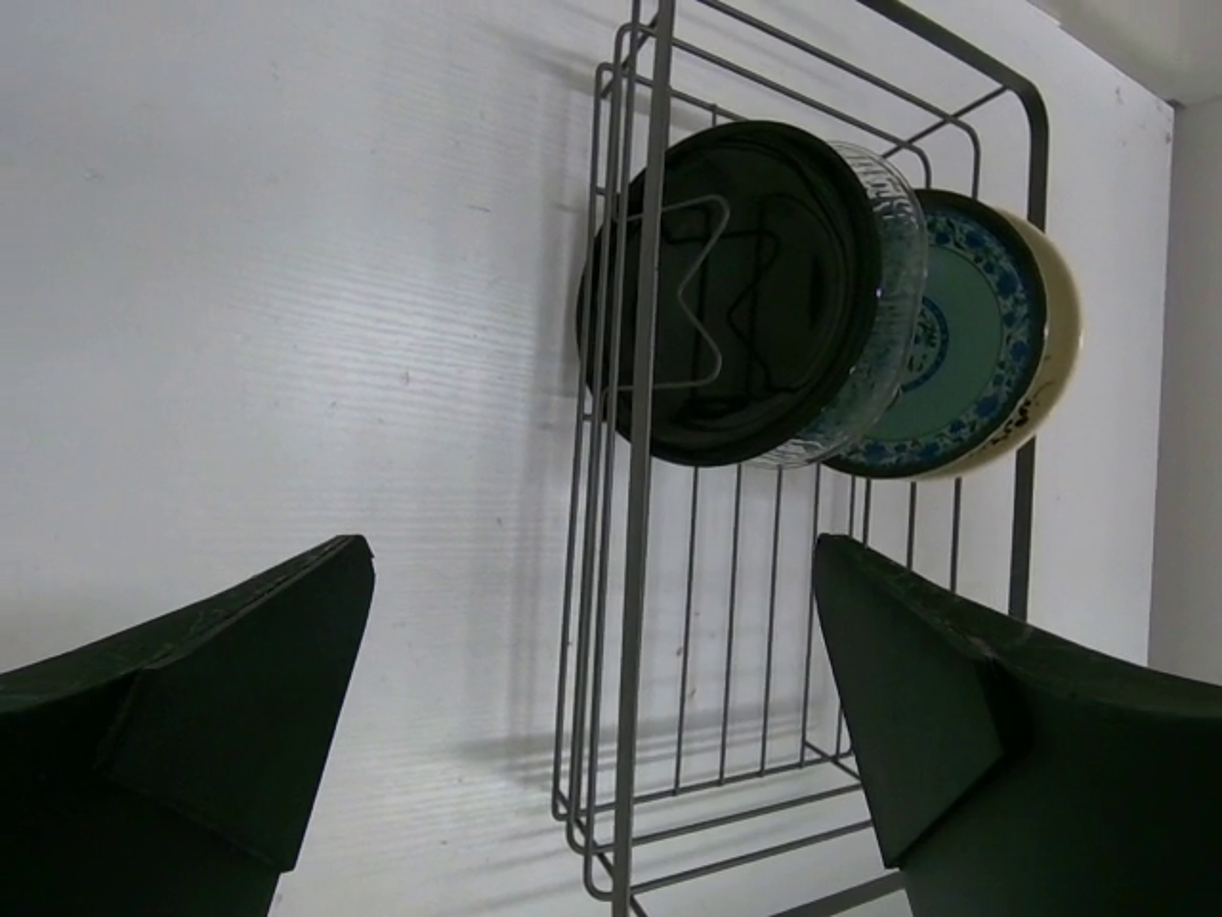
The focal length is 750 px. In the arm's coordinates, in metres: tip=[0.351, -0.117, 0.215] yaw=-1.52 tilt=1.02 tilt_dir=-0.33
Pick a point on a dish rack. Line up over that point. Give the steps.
Dish rack: at (680, 782)
Going straight down, the gripper lands at: (358, 518)
Offset right in the image ~ 0.176 m
Offset up in the image ~ -0.153 m
Image right, in the arm's axes = (cos(yaw), sin(yaw)) = (cos(-1.52), sin(-1.52)) = (0.051, -0.999)
Image up, in the arm's axes = (-sin(yaw), cos(yaw)) = (0.999, 0.051)
Move = offset right * image right + offset up * image up = 0.176 * (0.051, -0.999) + (-0.153) * (0.999, 0.051) = (-0.144, -0.184) m
New position = tip + move = (0.351, -0.117) + (-0.144, -0.184) = (0.207, -0.301) m
Length of the move = sqrt((-0.144)**2 + (-0.184)**2) = 0.234 m
Already lined up (within 0.02 m)? 0.234 >= 0.02, so no
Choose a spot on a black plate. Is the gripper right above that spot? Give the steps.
Black plate: at (783, 295)
Going straight down, the gripper lands at: (358, 518)
Offset right in the image ~ 0.146 m
Offset up in the image ~ 0.092 m
Image right, in the arm's axes = (cos(yaw), sin(yaw)) = (cos(-1.52), sin(-1.52)) = (0.051, -0.999)
Image up, in the arm's axes = (-sin(yaw), cos(yaw)) = (0.999, 0.051)
Move = offset right * image right + offset up * image up = 0.146 * (0.051, -0.999) + 0.092 * (0.999, 0.051) = (0.099, -0.141) m
New position = tip + move = (0.351, -0.117) + (0.099, -0.141) = (0.450, -0.258) m
Length of the move = sqrt(0.099**2 + (-0.141)**2) = 0.172 m
Lined up (within 0.02 m)? 0.172 >= 0.02, so no
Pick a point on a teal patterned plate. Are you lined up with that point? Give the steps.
Teal patterned plate: at (982, 323)
Going straight down, the gripper lands at: (358, 518)
Offset right in the image ~ 0.273 m
Offset up in the image ~ 0.092 m
Image right, in the arm's axes = (cos(yaw), sin(yaw)) = (cos(-1.52), sin(-1.52)) = (0.051, -0.999)
Image up, in the arm's axes = (-sin(yaw), cos(yaw)) = (0.999, 0.051)
Move = offset right * image right + offset up * image up = 0.273 * (0.051, -0.999) + 0.092 * (0.999, 0.051) = (0.106, -0.268) m
New position = tip + move = (0.351, -0.117) + (0.106, -0.268) = (0.457, -0.385) m
Length of the move = sqrt(0.106**2 + (-0.268)**2) = 0.288 m
Lined up (within 0.02 m)? 0.288 >= 0.02, so no
